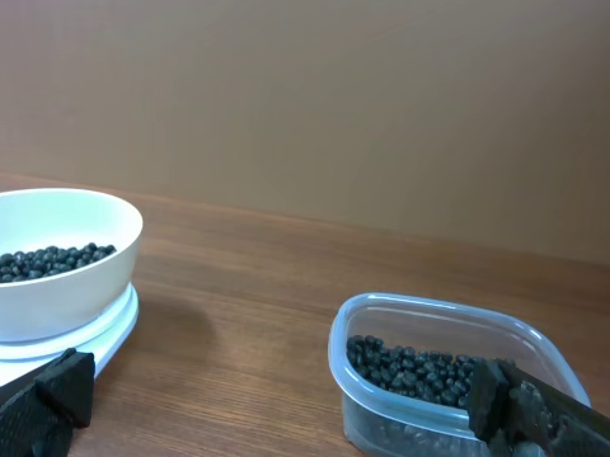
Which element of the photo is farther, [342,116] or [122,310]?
[342,116]

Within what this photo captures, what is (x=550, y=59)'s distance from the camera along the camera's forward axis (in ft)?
1.663

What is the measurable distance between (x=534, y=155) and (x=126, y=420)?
559 mm

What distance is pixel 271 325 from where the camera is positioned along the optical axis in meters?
0.400

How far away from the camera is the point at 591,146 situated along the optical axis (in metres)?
0.544

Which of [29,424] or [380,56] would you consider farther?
[380,56]

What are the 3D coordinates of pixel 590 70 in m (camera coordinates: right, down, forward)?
(0.341, -0.190, 0.507)

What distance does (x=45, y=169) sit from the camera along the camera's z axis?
0.660 m

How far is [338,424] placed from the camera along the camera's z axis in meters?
0.308

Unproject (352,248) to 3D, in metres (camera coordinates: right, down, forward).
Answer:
(0.064, 0.027, 0.567)

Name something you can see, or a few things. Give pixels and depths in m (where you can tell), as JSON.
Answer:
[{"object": "clear tub", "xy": [459, 373]}, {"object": "bowl", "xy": [14, 259], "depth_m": 0.348}]

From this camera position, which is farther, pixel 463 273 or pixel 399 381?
pixel 463 273

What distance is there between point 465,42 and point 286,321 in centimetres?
39.8

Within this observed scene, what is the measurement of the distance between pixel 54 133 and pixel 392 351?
606mm

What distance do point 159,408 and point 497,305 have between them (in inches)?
14.80

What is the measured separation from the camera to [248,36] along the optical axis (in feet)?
1.760

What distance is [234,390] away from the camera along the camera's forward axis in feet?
1.062

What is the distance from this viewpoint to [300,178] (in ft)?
2.005
